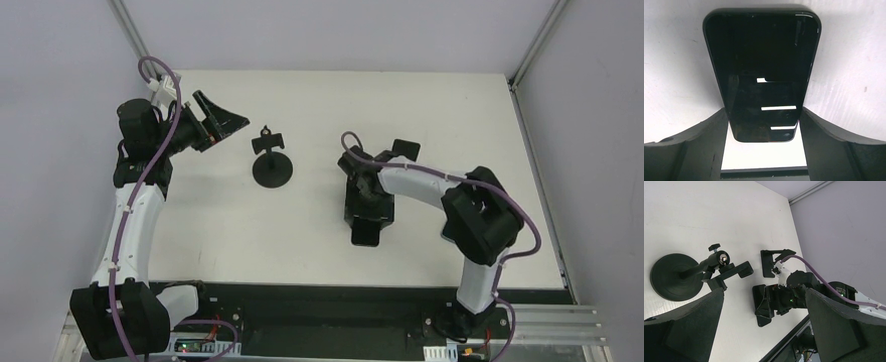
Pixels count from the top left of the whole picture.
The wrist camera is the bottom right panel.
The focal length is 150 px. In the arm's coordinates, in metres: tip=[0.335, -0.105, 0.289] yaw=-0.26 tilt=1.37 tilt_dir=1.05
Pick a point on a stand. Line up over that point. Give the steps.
Stand: at (676, 277)
Where the gripper would land: (664, 310)
Gap right in the image ~ 0.003 m
Gap up in the image ~ 0.071 m
Image right, in the arm's axes = (cos(yaw), sin(yaw)) = (cos(-0.26), sin(-0.26)) = (0.966, -0.257)
Image up, in the arm's axes = (-sin(yaw), cos(yaw)) = (0.257, 0.966)
Move = gap right * image right + gap up * image up = 0.003 * (0.966, -0.257) + 0.071 * (0.257, 0.966) = (0.021, 0.068) m
New position = tip + move = (0.335, -0.105) + (0.021, 0.068) = (0.356, -0.037) m
Length of the move = sqrt(0.021**2 + 0.068**2) = 0.071 m
Lined up before moving (within 0.02 m)? 0.071 >= 0.02, so no
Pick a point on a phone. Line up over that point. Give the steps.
Phone: at (764, 320)
Where the gripper would land: (664, 310)
Gap right in the image ~ 0.310 m
Gap up in the image ~ -0.007 m
Image right, in the arm's axes = (cos(yaw), sin(yaw)) = (cos(-0.26), sin(-0.26)) = (0.966, -0.257)
Image up, in the arm's axes = (-sin(yaw), cos(yaw)) = (0.257, 0.966)
Move = gap right * image right + gap up * image up = 0.310 * (0.966, -0.257) + (-0.007) * (0.257, 0.966) = (0.298, -0.086) m
New position = tip + move = (0.335, -0.105) + (0.298, -0.086) = (0.633, -0.191) m
Length of the move = sqrt(0.298**2 + (-0.086)**2) = 0.310 m
Lined up before moving (within 0.02 m)? 0.310 >= 0.02, so no
